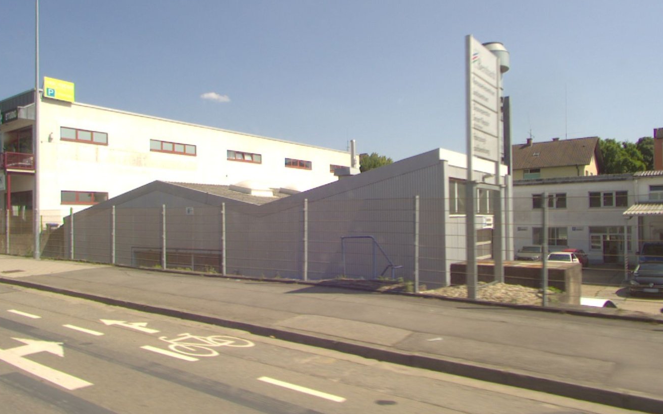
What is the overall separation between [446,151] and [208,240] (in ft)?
32.9

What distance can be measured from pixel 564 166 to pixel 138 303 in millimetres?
62931

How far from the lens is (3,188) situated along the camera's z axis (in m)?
29.1

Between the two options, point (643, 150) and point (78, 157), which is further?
point (643, 150)

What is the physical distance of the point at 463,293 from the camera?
9149mm

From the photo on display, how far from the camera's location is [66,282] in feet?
35.9

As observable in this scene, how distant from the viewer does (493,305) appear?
26.0 ft

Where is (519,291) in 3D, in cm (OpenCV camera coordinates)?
(355, 153, 954)

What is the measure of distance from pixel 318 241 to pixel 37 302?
880cm

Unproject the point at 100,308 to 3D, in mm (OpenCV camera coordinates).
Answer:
(-4155, 1753, 8697)

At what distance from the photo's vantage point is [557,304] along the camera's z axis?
29.2 feet

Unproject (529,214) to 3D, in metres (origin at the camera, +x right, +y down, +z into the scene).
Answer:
(15.81, 0.60, 40.42)

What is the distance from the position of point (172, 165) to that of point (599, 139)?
6127 centimetres

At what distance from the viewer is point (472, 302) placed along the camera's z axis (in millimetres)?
8084

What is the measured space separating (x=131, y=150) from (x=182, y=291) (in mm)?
28486

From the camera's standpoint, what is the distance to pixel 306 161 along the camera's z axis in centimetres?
5196

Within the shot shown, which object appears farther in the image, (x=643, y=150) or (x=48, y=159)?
(x=643, y=150)

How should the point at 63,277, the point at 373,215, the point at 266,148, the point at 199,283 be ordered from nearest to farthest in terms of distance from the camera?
the point at 199,283, the point at 63,277, the point at 373,215, the point at 266,148

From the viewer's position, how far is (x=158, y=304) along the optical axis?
336 inches

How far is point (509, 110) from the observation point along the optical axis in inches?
765

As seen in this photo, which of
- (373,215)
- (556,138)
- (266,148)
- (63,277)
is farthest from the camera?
(556,138)

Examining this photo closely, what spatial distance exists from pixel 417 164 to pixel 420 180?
448 mm
